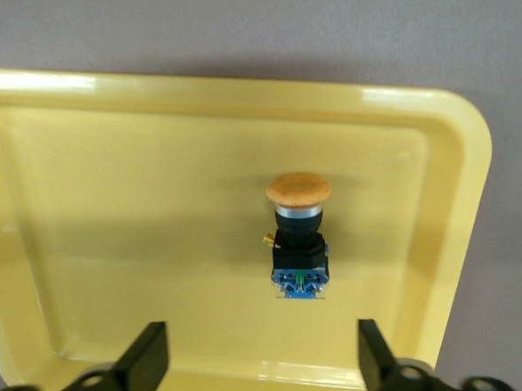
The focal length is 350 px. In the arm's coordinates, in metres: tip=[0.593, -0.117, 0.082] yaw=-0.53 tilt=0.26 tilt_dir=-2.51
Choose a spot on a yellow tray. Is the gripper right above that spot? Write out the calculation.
Yellow tray: pixel (133, 220)
Going straight down, the gripper lands at: (275, 269)
Gap right in the image ≈ -0.106 m
Gap up in the image ≈ 0.018 m
Image right, in the arm's axes = (cos(yaw), sin(yaw)) = (cos(-0.53), sin(-0.53)) = (0.863, -0.506)
Image up, in the arm's axes = (-sin(yaw), cos(yaw)) = (0.506, 0.863)
Move = gap right × image right + gap up × image up = -0.106 × (0.863, -0.506) + 0.018 × (0.506, 0.863) = (-0.082, 0.069) m
Target = tip + move = (0.593, -0.117) + (-0.082, 0.069) = (0.511, -0.048) m
Distance to move = √((-0.082)² + 0.069²) = 0.107 m
Lined up (within 0.02 m)? 0.107 ≥ 0.02, so no
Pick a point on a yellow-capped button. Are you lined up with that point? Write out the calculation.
Yellow-capped button: pixel (297, 232)
Going straight down, the gripper lands at: (275, 269)
Gap right in the image ≈ 0.013 m
Gap up in the image ≈ 0.025 m
Image right, in the arm's axes = (cos(yaw), sin(yaw)) = (cos(-0.53), sin(-0.53)) = (0.863, -0.506)
Image up, in the arm's axes = (-sin(yaw), cos(yaw)) = (0.506, 0.863)
Move = gap right × image right + gap up × image up = 0.013 × (0.863, -0.506) + 0.025 × (0.506, 0.863) = (0.024, 0.015) m
Target = tip + move = (0.593, -0.117) + (0.024, 0.015) = (0.617, -0.102) m
Distance to move = √(0.024² + 0.015²) = 0.028 m
Lined up (within 0.02 m)? 0.028 ≥ 0.02, so no
